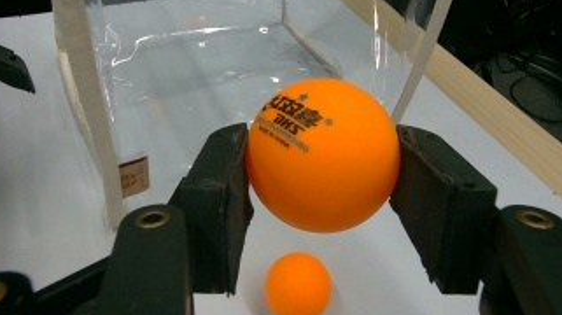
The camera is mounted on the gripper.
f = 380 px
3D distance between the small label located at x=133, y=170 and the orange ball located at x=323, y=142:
18.4 centimetres
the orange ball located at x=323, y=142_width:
3.2 centimetres
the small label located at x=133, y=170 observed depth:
22.4 centimetres
